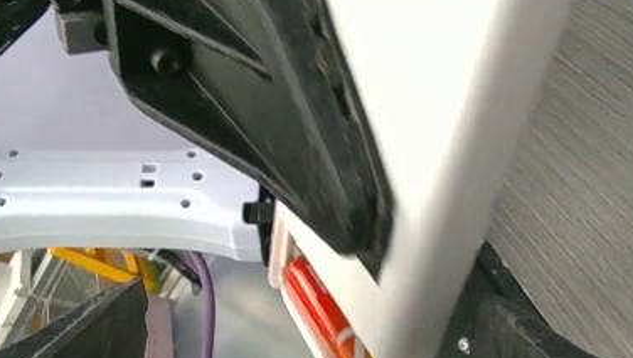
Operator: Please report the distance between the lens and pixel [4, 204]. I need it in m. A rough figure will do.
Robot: approximately 0.42 metres
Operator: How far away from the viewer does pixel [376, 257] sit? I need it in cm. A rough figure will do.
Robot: approximately 13 centimetres
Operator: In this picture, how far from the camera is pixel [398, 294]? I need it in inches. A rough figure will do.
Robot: approximately 5 inches
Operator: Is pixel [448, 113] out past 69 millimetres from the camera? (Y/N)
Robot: Y
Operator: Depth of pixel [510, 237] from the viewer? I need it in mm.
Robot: approximately 468 millimetres
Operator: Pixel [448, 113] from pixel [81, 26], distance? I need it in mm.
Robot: approximately 103 millimetres
